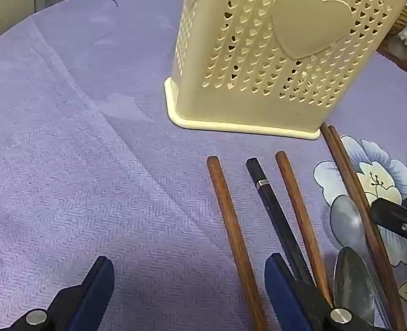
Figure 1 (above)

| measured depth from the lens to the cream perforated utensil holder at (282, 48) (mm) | 168 |
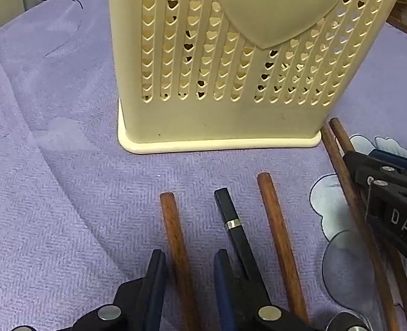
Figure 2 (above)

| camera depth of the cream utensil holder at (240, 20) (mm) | 109 |
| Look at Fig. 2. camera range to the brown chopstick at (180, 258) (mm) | 126 |
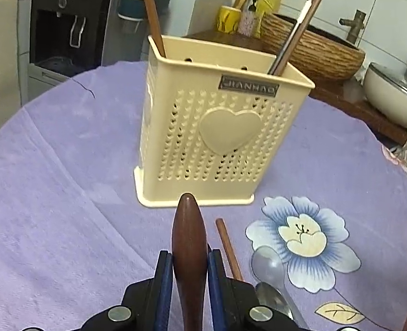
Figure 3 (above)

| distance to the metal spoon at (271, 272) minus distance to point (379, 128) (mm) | -537 |
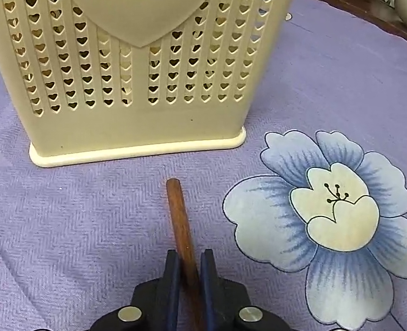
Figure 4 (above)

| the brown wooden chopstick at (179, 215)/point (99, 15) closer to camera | point (99, 15) |
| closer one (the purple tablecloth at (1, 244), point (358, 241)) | purple tablecloth at (1, 244) |
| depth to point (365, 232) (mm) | 153 |
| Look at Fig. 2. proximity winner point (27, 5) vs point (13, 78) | point (13, 78) |
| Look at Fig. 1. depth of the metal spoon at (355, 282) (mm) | 142 |
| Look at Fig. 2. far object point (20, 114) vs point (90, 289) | point (20, 114) |
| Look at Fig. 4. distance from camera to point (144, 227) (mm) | 136 |
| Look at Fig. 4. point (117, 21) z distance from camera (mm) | 99 |
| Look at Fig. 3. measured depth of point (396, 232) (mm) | 355 |
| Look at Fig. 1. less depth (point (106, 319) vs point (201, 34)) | point (106, 319) |
